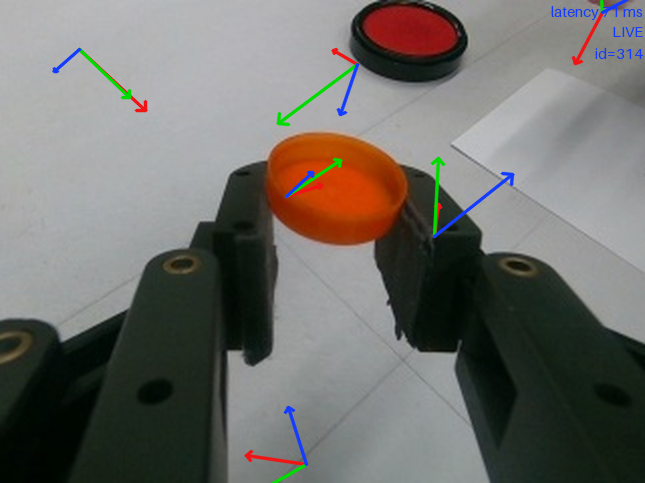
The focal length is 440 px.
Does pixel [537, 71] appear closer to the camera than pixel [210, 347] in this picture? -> No
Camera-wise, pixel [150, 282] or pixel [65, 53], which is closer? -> pixel [150, 282]
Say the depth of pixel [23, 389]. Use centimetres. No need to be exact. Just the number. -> 5
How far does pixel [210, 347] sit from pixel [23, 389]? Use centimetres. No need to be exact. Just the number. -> 2
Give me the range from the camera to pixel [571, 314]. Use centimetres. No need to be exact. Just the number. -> 7
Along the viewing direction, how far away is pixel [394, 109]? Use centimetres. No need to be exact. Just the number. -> 24
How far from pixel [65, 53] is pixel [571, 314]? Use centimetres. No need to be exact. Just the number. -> 28
